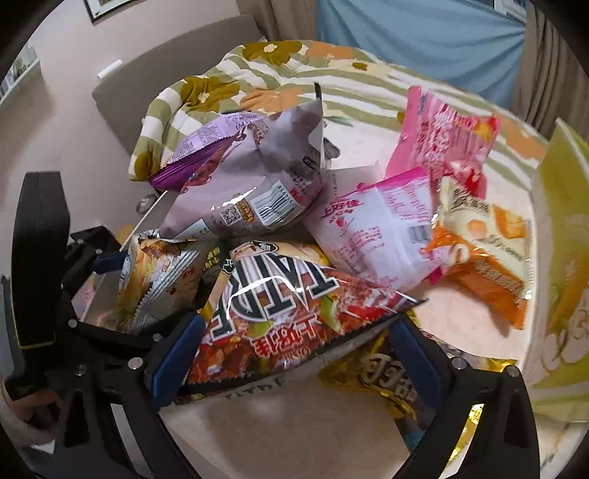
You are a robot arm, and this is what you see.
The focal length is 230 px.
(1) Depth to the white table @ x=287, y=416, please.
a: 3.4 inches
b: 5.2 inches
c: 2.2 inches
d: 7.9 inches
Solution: b
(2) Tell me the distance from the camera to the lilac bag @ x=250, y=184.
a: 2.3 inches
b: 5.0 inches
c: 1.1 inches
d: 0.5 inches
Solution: b
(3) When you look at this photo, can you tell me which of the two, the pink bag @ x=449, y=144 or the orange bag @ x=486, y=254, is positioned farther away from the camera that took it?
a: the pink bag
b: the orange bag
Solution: a
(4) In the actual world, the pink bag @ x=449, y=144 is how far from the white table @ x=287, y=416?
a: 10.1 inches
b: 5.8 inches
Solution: a
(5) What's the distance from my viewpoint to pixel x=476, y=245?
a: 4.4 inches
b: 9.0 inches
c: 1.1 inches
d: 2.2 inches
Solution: a
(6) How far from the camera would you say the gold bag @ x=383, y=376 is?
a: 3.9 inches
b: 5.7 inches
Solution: a
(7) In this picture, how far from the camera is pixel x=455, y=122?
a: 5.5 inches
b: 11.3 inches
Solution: a
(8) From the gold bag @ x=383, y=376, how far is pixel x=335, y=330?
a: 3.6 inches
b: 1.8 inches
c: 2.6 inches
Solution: b
